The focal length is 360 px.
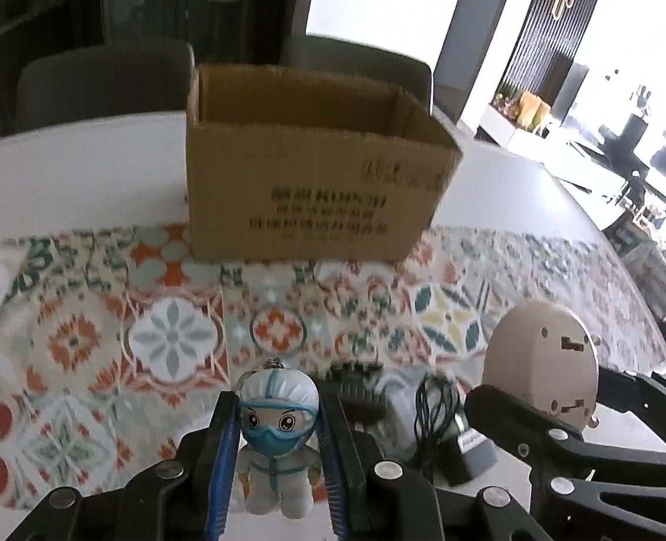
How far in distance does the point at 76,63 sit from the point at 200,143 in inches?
20.63

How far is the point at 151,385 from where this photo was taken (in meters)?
0.25

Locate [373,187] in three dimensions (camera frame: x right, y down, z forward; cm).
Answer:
(3.6, -7.1, 30.5)

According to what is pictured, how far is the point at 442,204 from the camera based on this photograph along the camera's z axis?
1.705ft

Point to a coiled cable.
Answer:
(447, 424)

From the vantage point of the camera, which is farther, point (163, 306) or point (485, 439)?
point (163, 306)

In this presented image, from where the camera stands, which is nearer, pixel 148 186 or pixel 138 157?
pixel 148 186

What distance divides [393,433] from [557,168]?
10.349ft

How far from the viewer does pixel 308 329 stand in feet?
1.05

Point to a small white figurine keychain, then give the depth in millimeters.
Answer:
[278, 436], 98 millimeters

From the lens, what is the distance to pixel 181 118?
1.727 ft

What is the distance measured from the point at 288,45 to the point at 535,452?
2.722 feet

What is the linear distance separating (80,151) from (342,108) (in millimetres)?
381

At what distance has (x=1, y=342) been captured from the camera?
0.729 ft

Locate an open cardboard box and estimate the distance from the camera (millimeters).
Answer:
[312, 190], 294 millimeters

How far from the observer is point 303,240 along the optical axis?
1.119 ft

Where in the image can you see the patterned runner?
[76, 337]

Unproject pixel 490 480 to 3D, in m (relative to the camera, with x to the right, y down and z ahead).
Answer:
(0.151, 0.181, 0.264)

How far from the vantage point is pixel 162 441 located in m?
0.22

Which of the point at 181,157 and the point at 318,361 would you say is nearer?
the point at 318,361

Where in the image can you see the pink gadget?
(540, 366)

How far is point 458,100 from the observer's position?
127.39 inches
